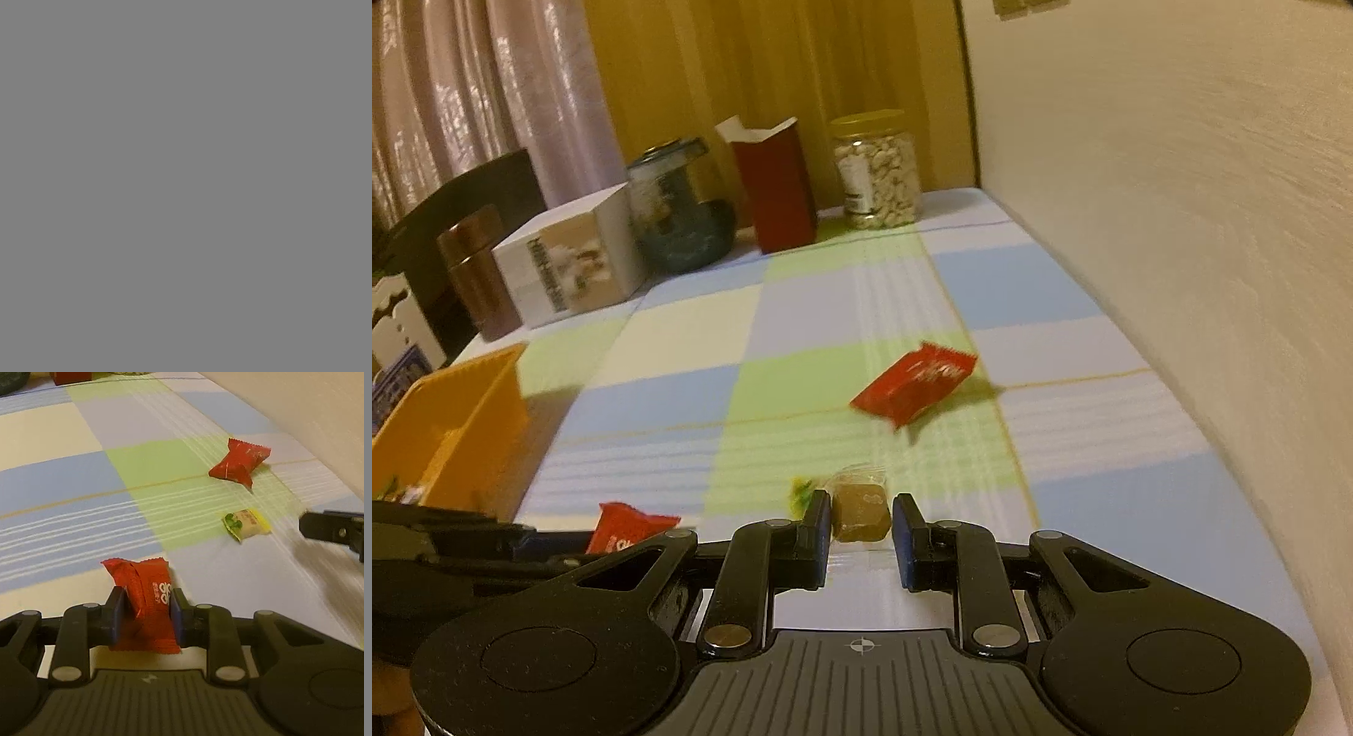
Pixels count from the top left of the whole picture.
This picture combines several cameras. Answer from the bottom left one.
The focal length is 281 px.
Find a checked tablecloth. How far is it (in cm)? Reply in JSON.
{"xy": [36, 483], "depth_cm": 25.5}
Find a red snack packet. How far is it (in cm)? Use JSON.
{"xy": [152, 592], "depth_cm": 14.7}
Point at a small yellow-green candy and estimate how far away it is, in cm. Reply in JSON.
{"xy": [246, 525], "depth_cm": 22.9}
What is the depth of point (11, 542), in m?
0.206
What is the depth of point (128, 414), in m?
0.365
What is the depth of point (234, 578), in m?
0.205
